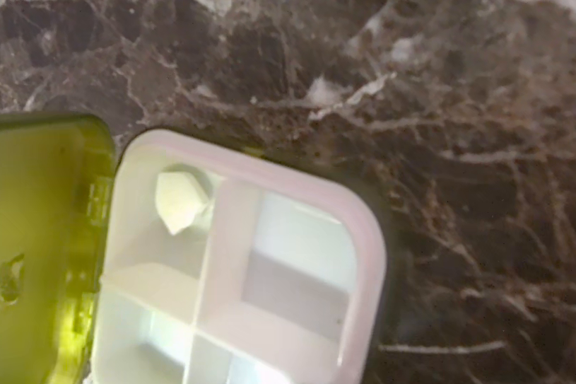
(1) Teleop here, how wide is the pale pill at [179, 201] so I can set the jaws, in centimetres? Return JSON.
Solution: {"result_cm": 1.2}
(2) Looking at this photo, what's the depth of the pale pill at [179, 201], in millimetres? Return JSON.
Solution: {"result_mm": 106}
